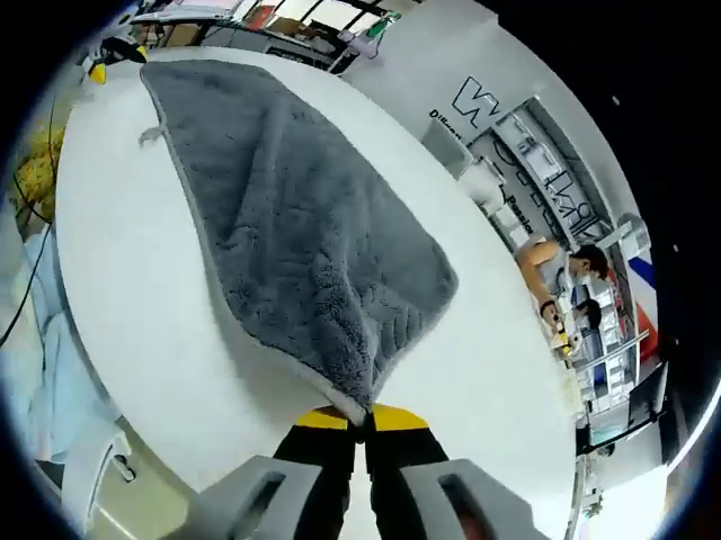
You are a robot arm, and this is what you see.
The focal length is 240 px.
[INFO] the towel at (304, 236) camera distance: 193 mm
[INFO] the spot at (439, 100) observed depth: 1868 mm
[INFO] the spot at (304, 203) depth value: 214 mm
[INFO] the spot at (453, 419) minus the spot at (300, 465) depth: 156 mm
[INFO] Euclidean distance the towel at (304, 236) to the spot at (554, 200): 2947 mm
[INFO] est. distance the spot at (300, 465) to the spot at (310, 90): 728 mm
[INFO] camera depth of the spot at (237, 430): 104 mm
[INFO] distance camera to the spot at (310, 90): 461 mm
